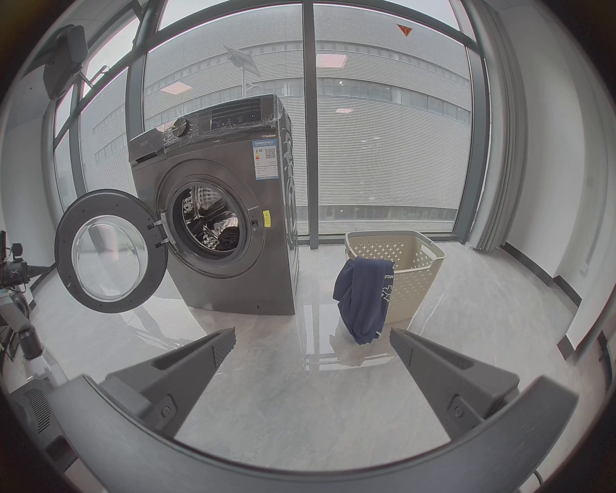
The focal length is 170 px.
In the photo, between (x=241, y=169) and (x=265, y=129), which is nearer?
(x=265, y=129)

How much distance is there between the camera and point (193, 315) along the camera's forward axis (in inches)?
28.26

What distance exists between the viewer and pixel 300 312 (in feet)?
2.507

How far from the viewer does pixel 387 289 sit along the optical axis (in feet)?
1.616

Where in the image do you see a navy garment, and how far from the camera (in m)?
(363, 295), 0.511 m

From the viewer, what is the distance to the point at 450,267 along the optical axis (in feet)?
3.278

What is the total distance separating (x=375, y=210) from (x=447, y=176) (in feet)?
2.515

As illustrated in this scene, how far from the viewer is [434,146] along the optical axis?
1038 mm

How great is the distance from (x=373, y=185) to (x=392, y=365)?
3.890ft

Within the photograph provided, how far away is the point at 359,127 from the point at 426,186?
76.0cm

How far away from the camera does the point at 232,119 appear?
355 millimetres

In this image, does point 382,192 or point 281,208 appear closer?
point 281,208

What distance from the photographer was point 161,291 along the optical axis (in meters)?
0.847

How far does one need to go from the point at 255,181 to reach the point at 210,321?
691 mm

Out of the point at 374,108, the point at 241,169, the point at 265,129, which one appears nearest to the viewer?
the point at 265,129

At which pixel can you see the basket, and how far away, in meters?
(421, 247), 0.679 meters

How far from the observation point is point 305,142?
1.004 meters

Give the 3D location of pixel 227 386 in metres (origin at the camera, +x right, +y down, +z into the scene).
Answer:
(-0.289, 0.503, 0.448)

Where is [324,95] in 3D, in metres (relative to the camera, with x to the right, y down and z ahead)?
(0.112, -1.036, 0.904)
